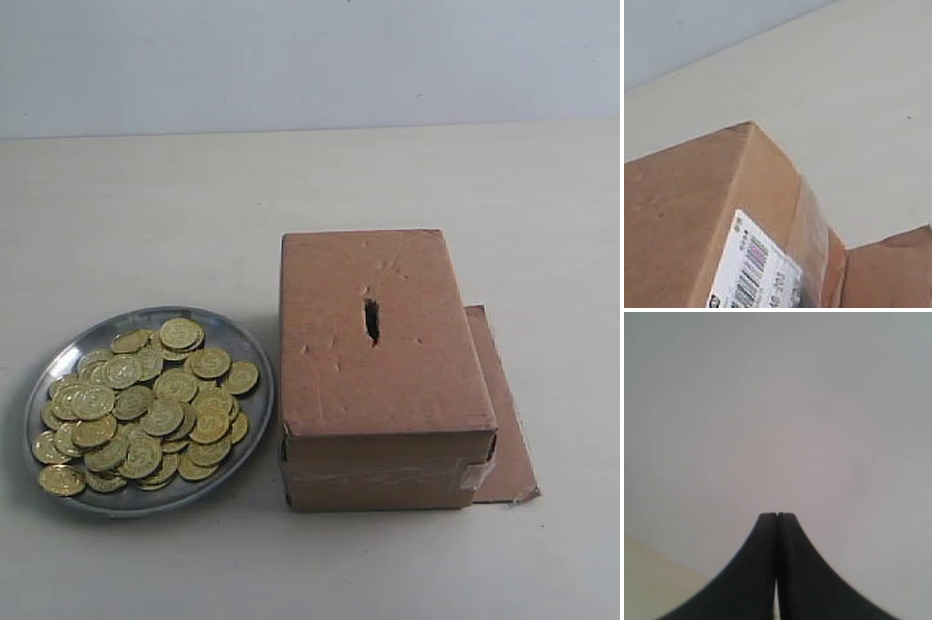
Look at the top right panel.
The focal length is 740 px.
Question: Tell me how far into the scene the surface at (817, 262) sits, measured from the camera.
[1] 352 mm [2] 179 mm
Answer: [1]

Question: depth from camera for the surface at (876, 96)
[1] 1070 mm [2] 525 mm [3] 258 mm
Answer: [2]

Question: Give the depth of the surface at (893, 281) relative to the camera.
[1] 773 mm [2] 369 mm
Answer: [2]

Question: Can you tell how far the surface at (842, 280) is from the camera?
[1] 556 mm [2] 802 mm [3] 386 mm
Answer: [3]

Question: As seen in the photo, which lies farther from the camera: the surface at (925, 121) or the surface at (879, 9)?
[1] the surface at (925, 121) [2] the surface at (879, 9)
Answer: [2]

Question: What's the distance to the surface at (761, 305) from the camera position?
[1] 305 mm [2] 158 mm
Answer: [1]

